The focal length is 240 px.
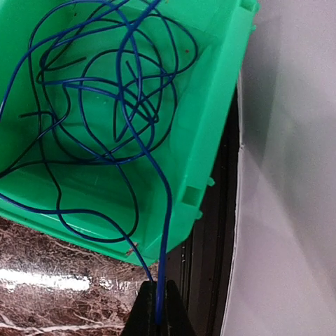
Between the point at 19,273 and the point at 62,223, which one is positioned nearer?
the point at 62,223

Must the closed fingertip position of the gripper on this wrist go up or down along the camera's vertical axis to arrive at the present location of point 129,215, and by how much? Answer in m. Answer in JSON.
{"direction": "up", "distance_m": 0.022}

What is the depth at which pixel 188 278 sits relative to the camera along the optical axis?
0.194 m

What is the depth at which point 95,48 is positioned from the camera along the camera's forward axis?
5.98 inches

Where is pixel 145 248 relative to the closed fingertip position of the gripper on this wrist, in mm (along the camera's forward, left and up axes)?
(21, 7, 12)

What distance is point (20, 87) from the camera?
120 mm

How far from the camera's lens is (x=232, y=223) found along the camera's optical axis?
0.209 metres

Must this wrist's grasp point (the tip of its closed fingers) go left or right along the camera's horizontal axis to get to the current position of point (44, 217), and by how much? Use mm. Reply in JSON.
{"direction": "left", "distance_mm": 64}

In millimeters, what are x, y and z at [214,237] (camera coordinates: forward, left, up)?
(201, -41, -61)

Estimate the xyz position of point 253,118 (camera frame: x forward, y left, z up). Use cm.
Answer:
(19.1, -7.2, 4.1)

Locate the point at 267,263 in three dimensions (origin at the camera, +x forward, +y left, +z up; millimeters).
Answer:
(161, -75, -72)

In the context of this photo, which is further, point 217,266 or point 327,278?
point 217,266

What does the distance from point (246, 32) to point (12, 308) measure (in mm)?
264

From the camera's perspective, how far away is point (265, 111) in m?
0.171

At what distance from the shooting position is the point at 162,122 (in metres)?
0.161

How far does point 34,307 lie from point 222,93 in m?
0.216

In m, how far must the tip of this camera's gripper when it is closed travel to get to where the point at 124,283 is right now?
0.089

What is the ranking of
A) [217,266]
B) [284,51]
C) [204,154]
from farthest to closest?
1. [217,266]
2. [284,51]
3. [204,154]

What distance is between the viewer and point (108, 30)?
0.152 metres

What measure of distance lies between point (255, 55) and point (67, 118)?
0.520ft

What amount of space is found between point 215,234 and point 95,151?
123 millimetres

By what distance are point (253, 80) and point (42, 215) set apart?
188mm

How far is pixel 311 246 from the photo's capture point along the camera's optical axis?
115 millimetres

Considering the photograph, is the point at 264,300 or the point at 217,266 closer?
the point at 264,300

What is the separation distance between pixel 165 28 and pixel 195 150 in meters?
0.117

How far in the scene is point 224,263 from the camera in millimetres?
208

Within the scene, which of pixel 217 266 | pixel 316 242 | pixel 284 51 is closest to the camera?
pixel 316 242
